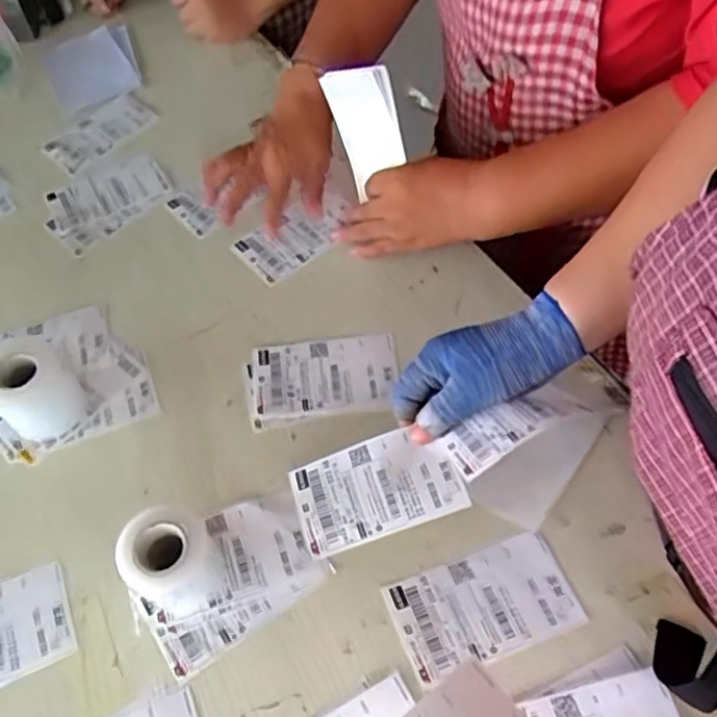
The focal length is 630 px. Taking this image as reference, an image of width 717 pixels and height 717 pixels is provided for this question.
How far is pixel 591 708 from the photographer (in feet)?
1.31

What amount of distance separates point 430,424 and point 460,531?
0.283 ft

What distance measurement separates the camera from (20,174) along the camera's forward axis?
0.70 m

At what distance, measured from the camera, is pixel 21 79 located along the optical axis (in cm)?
74.2

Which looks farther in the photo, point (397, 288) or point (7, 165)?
point (7, 165)

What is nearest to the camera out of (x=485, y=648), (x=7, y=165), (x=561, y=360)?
(x=485, y=648)

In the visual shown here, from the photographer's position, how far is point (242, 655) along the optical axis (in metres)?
0.43

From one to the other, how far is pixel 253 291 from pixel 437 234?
0.18 m

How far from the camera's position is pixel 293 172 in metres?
0.64

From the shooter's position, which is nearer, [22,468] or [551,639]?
[551,639]

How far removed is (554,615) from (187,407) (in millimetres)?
341

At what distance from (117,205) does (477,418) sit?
1.488 ft

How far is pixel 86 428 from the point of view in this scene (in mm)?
537

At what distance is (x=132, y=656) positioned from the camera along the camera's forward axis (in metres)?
0.43

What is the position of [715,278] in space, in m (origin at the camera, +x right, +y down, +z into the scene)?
(0.151, -0.032, 0.279)

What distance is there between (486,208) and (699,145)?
17.3cm

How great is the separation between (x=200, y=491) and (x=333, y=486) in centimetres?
11.4

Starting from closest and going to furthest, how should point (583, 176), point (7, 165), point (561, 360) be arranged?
point (561, 360)
point (583, 176)
point (7, 165)

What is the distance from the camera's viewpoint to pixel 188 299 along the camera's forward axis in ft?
2.02

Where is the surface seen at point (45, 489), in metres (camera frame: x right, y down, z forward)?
(-0.259, 0.109, 0.498)

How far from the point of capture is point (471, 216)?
0.57 meters

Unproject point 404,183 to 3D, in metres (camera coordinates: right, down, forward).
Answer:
(0.039, -0.148, 0.572)

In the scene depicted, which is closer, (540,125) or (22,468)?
(22,468)
